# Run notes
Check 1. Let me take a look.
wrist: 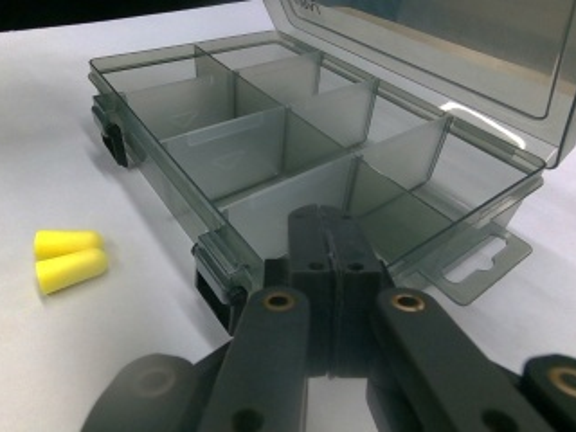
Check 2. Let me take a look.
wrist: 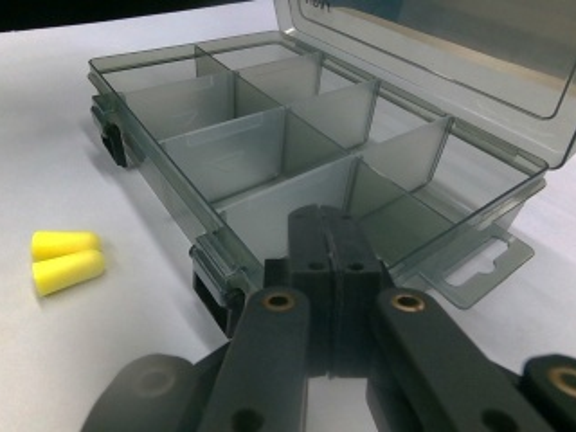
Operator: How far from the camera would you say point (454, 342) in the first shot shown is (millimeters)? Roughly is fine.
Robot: Estimated at 59 mm.
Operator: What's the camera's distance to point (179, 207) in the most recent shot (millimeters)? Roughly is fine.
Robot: Looks like 155 mm.
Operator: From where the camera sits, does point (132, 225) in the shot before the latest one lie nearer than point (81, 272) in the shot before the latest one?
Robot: no
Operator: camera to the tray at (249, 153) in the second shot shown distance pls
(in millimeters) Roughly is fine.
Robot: 183 mm or so.
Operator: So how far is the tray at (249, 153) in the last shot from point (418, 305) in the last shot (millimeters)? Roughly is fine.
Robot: roughly 129 mm
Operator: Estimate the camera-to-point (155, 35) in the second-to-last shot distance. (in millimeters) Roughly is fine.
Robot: 375 mm, roughly.
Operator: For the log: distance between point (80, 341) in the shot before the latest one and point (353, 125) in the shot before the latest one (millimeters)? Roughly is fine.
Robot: They're about 168 mm apart.
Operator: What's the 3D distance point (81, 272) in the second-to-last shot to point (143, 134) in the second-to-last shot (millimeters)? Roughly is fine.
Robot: It comes to 60 mm.
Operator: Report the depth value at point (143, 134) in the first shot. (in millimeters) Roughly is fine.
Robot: Close to 161 mm.
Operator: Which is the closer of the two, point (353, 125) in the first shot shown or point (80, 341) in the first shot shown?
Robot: It's point (80, 341) in the first shot shown.
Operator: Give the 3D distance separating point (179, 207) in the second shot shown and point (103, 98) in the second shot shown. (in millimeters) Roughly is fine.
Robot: Around 78 mm.
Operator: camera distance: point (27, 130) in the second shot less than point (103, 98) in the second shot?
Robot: no
